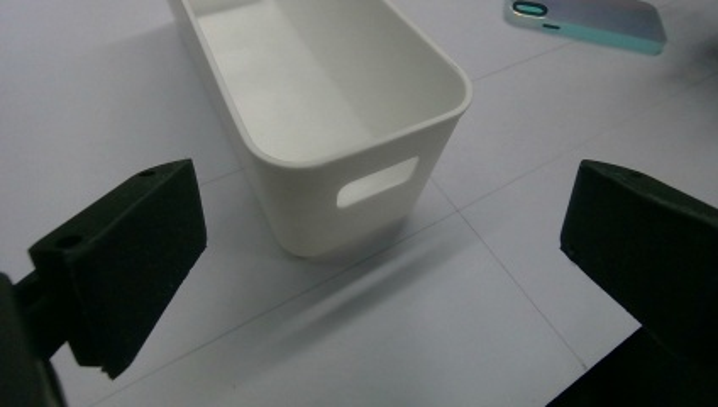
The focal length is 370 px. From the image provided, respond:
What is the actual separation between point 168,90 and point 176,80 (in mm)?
12

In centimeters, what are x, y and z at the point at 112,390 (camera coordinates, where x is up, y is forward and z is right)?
(-8.6, 16.7, -11.3)

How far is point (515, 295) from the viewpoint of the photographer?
0.206 m

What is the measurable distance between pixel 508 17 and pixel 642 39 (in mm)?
121

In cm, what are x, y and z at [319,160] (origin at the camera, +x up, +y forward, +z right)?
(1.5, 12.6, -1.4)

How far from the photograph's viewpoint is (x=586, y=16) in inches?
13.69

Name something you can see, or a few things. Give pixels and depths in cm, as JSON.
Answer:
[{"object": "phone case", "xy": [586, 19], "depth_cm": 34.5}]

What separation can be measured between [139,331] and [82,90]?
0.277 m

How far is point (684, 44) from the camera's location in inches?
13.76

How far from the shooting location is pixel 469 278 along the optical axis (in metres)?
0.209

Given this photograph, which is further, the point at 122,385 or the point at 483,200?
the point at 483,200

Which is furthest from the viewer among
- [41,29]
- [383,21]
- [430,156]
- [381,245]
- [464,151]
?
[41,29]

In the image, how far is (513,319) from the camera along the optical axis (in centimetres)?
19.9

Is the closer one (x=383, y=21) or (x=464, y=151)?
(x=383, y=21)

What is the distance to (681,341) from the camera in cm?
6.4

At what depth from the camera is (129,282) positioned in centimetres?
6.4

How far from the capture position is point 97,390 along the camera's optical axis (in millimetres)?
167

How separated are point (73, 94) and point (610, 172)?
32.7cm
